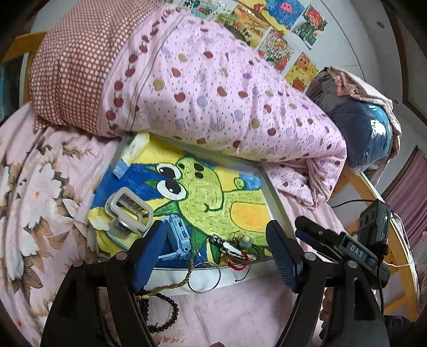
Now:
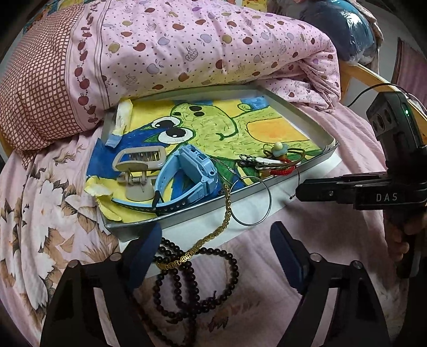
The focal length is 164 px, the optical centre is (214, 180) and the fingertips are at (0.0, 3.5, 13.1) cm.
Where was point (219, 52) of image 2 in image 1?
[242, 133]
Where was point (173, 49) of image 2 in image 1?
[206, 114]
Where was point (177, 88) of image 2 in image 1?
[192, 144]
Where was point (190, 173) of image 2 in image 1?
[171, 241]
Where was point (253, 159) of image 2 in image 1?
[221, 242]
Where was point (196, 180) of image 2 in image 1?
[173, 248]
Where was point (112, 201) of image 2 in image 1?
[106, 234]
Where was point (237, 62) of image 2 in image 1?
[252, 148]
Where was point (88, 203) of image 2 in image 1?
[84, 221]
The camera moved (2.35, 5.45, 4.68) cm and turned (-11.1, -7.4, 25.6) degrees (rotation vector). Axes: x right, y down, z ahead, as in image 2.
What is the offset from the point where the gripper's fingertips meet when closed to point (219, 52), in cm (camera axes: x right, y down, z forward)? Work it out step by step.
Match in image 1: (242, 133)
Lens distortion: too large to triangulate
Depth: about 21.2 cm
Right of the camera: about 0.9 cm
Down from the camera: about -21.3 cm
From the fingertips = (right, down, depth) - fingertips = (0.9, -21.3, 21.2) - (0.0, 3.5, 13.1) = (0.9, -24.8, 8.1) cm
Would closing now pinch that exact spot? no
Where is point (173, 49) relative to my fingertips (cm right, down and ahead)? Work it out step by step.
Match in image 1: (206, 114)
Lens distortion: too large to triangulate
Depth: about 18.4 cm
Right of the camera: about -6.2 cm
Down from the camera: about -19.8 cm
From the fingertips = (right, down, depth) - fingertips = (-6.2, -19.8, 18.4) - (0.0, 3.5, 13.1) = (-6.2, -23.3, 5.3) cm
Would closing now pinch that exact spot? no
